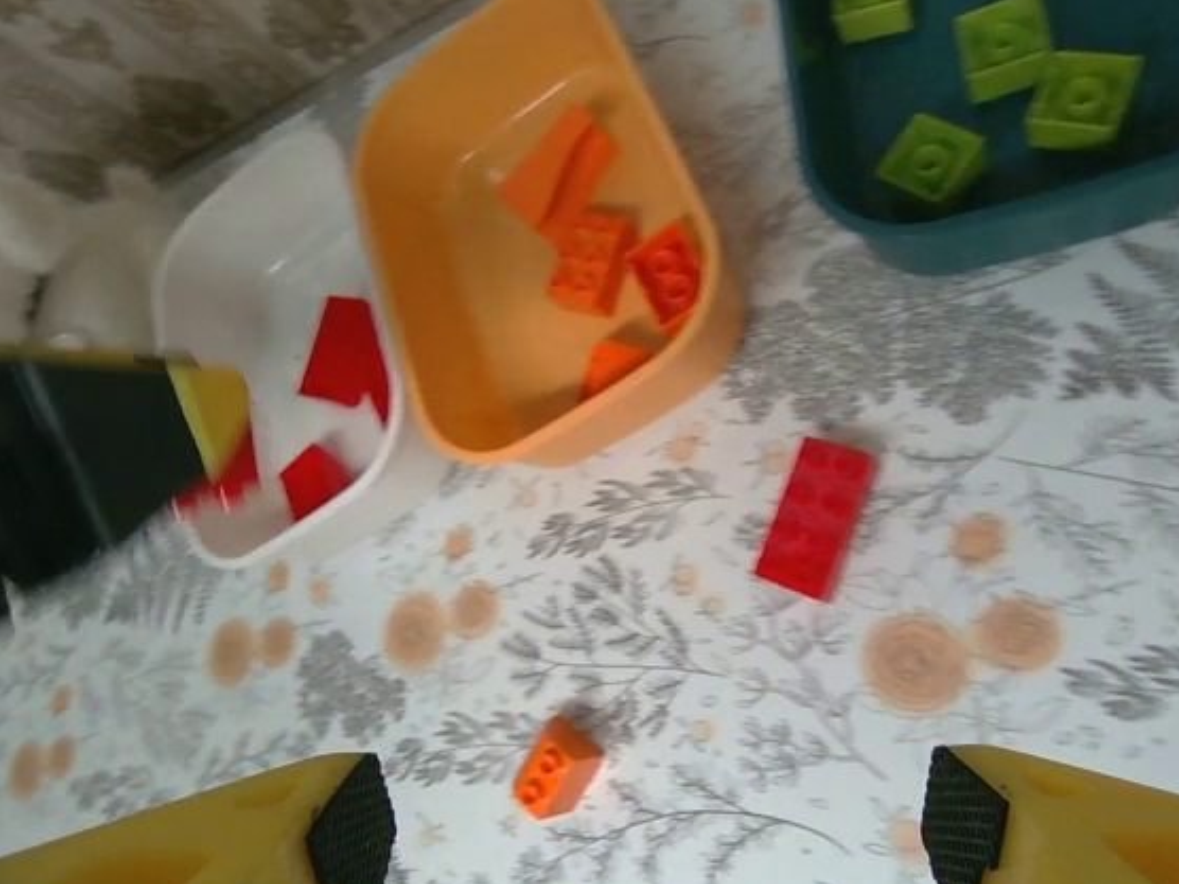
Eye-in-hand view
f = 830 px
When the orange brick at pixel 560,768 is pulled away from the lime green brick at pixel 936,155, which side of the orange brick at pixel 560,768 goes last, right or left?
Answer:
right
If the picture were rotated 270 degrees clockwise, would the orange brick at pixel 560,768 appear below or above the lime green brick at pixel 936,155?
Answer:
below
